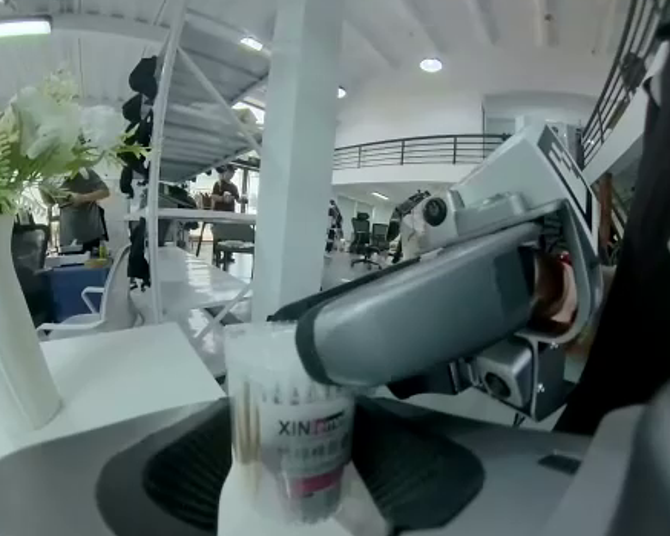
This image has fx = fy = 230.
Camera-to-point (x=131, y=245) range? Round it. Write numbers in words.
sixty-five centimetres
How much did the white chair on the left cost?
Can't tell from the photo.
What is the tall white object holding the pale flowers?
It is a vase.
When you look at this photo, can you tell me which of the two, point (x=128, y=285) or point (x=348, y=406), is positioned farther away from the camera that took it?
point (x=128, y=285)
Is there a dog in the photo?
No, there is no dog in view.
